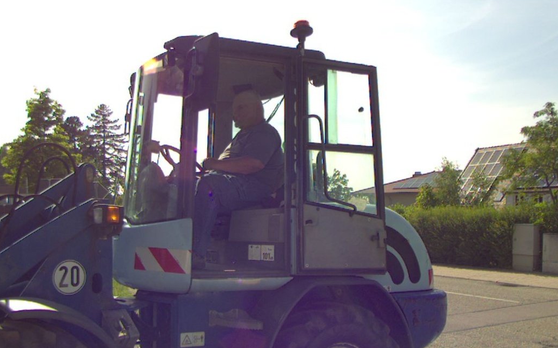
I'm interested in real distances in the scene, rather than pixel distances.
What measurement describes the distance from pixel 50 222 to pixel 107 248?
22.4 inches

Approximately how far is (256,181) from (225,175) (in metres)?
0.24

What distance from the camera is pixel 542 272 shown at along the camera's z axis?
16566 millimetres

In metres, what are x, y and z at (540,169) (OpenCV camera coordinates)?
(8.66, -0.09, 18.87)

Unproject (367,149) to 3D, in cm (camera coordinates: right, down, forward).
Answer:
(59, -15, 372)

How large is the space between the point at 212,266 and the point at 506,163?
1879cm

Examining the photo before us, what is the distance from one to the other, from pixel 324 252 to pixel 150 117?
5.86 ft

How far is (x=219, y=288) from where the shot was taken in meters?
3.37

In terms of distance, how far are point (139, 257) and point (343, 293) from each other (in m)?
1.41

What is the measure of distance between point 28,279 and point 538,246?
17746 mm

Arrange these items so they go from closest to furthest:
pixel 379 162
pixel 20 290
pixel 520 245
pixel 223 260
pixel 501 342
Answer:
pixel 20 290
pixel 379 162
pixel 223 260
pixel 501 342
pixel 520 245

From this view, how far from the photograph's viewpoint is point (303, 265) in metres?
3.52

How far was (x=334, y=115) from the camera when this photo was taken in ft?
11.9

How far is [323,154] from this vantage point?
358 cm

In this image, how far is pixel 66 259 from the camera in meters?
3.04

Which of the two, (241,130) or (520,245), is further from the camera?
(520,245)

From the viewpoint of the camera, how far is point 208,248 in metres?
3.30

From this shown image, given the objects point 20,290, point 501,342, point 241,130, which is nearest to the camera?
point 20,290

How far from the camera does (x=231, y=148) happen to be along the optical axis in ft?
15.2

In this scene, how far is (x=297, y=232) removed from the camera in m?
3.60

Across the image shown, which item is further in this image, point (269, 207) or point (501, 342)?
point (501, 342)

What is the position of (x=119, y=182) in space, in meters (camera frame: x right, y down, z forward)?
(-1.04, 0.05, 3.41)
